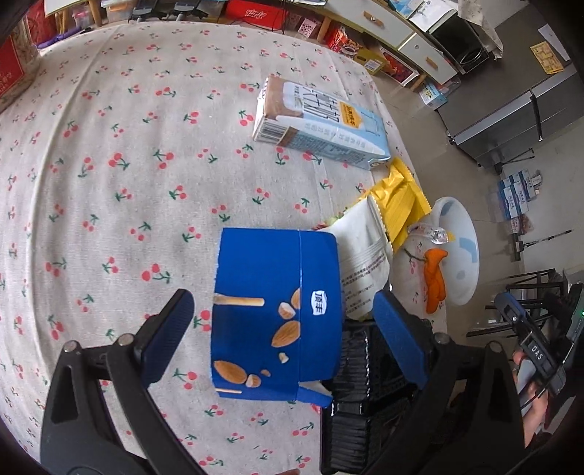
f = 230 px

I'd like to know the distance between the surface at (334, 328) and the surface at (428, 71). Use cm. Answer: 153.2 cm
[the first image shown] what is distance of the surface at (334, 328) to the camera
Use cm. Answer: 10.8 cm
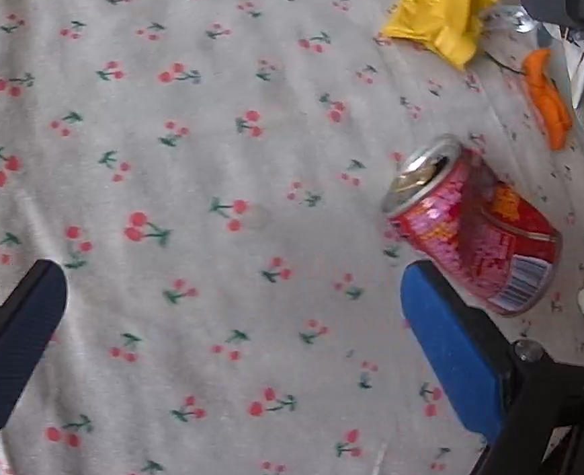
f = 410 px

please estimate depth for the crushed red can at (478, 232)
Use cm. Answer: 17.4 cm
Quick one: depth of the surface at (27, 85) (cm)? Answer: 14.8 cm
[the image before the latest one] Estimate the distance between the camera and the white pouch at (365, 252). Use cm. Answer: 14.5 cm
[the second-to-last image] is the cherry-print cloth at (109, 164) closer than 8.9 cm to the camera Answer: no
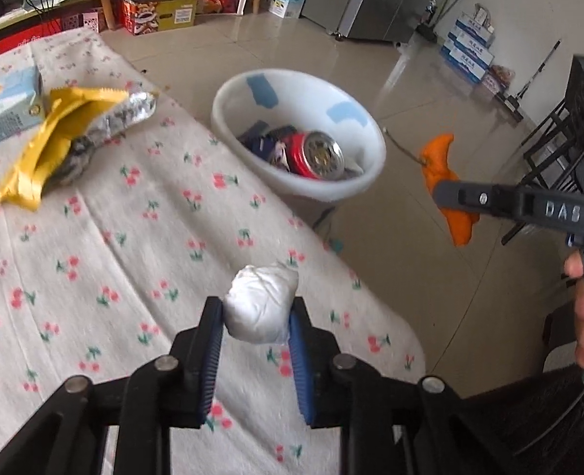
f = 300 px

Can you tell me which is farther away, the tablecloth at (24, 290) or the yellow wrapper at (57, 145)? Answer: the yellow wrapper
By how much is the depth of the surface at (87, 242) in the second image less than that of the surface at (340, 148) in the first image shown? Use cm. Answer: 2.2 cm
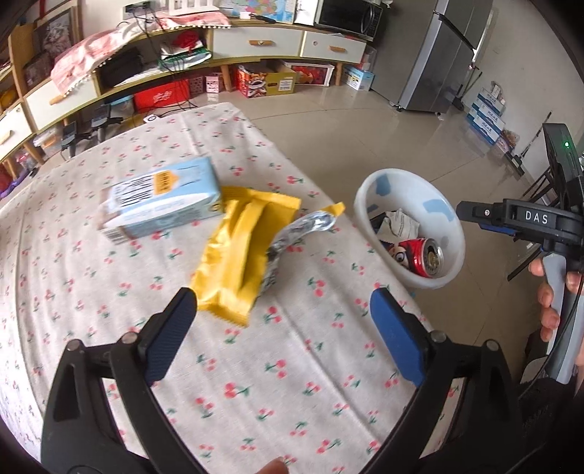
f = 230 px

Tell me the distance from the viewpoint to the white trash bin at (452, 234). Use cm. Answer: 27.7 cm
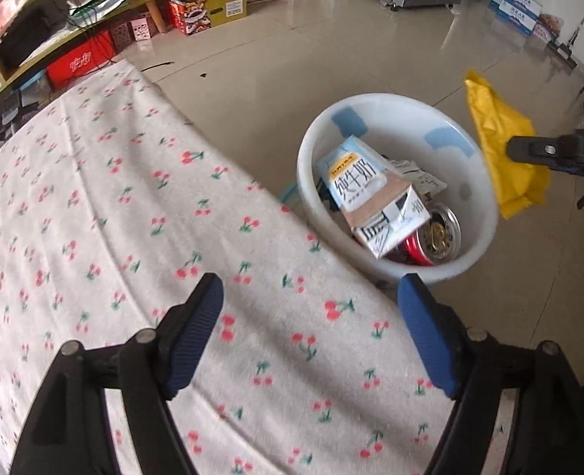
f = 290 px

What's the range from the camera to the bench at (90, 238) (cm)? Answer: 16.5 cm
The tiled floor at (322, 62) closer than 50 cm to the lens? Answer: no
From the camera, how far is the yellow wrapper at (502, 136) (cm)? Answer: 15.0 cm
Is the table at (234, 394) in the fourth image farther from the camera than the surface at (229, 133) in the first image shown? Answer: no
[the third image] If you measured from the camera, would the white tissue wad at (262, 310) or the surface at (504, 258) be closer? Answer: the white tissue wad at (262, 310)
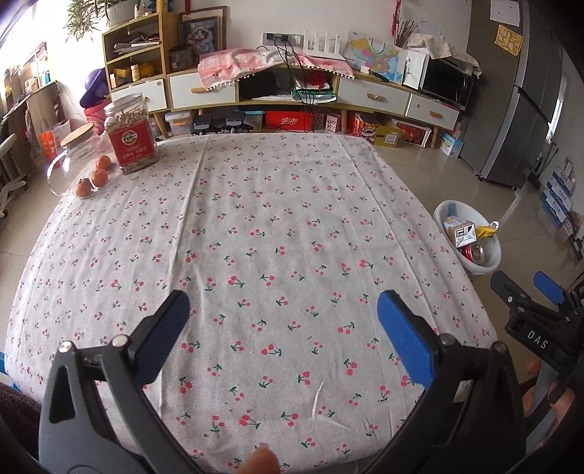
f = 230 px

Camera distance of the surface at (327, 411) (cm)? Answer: 14.8 cm
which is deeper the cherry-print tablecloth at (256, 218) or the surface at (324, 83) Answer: the surface at (324, 83)
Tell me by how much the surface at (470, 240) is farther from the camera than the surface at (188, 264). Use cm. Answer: 4.2 cm
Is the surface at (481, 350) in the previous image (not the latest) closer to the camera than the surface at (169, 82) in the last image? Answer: yes
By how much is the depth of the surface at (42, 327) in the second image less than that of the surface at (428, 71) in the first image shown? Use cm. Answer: 79.2 cm
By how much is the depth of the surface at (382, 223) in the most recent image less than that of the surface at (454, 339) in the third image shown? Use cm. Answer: 28.9 cm
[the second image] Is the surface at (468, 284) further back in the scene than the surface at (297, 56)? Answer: no
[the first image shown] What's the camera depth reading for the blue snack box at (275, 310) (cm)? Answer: 11.2 cm
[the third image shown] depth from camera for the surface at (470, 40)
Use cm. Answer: 190.9 cm
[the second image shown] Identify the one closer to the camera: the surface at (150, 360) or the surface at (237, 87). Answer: the surface at (150, 360)
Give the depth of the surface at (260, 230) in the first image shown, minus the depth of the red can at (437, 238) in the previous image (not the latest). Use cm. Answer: -5.8 cm
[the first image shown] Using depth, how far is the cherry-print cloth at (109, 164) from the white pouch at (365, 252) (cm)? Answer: 19.2 cm
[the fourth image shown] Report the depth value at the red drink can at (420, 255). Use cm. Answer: 22.1 cm
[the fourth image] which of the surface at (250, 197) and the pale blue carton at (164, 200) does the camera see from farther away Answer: the surface at (250, 197)
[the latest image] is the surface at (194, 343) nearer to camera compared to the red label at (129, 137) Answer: yes
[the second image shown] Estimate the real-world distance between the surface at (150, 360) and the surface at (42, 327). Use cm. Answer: 6.3 cm
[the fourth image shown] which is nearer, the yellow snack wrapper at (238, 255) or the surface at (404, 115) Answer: the yellow snack wrapper at (238, 255)
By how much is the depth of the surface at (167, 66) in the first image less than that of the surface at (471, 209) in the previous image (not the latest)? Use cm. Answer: 8.9 cm
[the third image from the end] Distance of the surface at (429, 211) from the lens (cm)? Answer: 32.1 cm
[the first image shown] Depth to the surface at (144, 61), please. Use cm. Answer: 14.4 cm
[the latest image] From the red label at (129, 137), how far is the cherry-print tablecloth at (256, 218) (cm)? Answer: 29.8 cm
